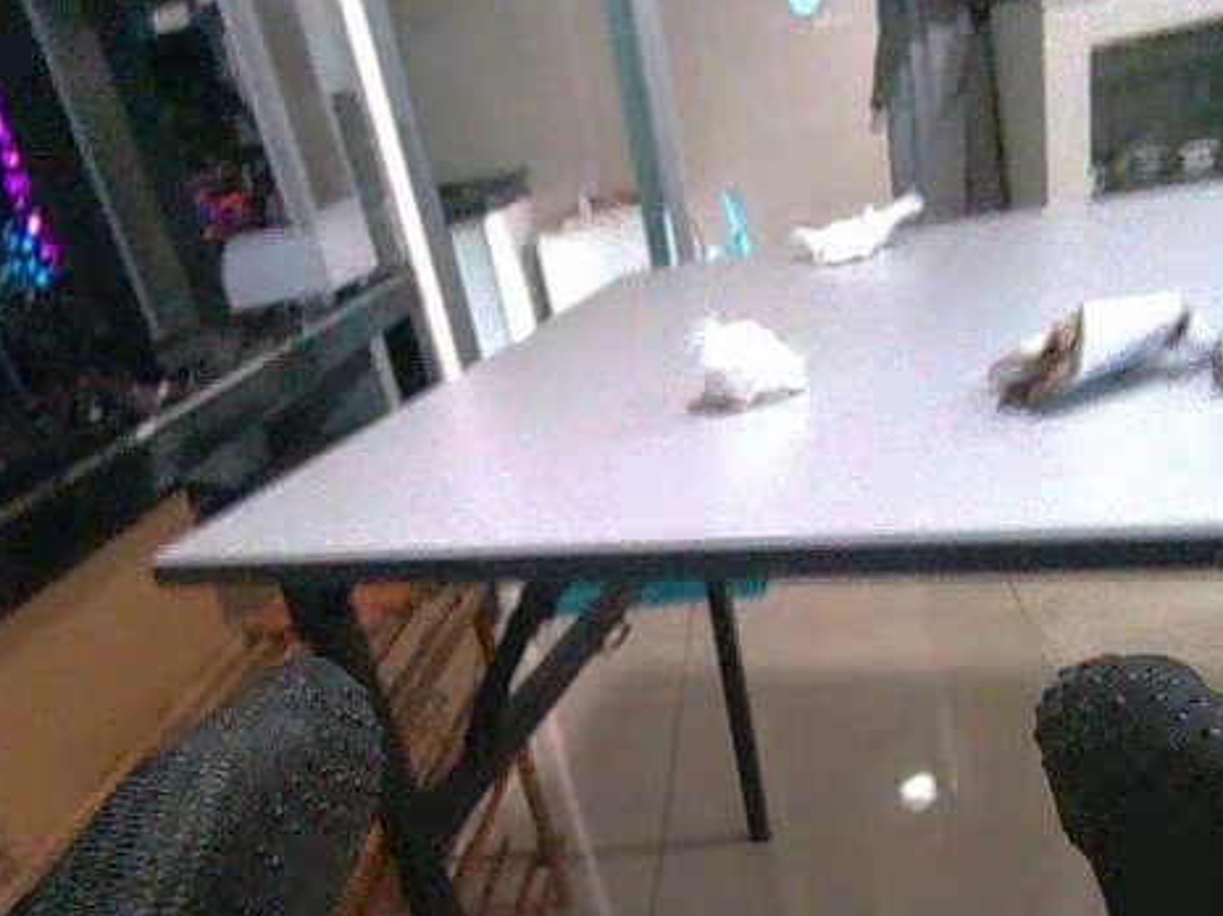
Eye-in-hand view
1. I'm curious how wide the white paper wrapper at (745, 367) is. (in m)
about 0.059 m
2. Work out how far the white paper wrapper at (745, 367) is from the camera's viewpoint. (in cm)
about 60.6 cm
